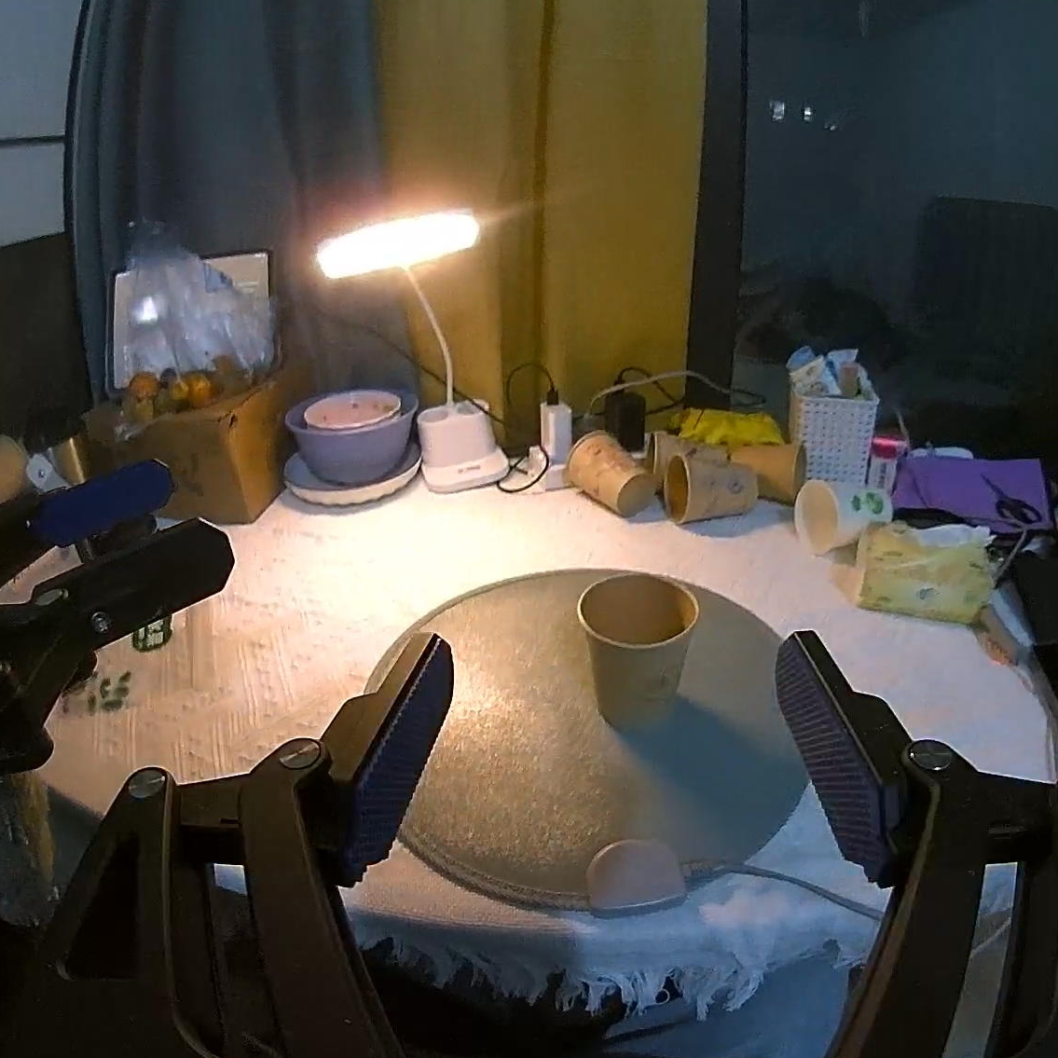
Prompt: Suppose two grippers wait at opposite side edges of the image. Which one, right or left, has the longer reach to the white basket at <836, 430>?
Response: left

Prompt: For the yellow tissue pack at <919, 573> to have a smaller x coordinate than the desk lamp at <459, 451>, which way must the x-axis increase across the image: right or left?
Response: left

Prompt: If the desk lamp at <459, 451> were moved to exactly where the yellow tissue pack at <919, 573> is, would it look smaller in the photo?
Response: no

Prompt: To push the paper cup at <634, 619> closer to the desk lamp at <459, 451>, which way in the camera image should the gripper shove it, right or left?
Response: left

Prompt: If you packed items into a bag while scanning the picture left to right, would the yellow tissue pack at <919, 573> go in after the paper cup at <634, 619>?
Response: yes

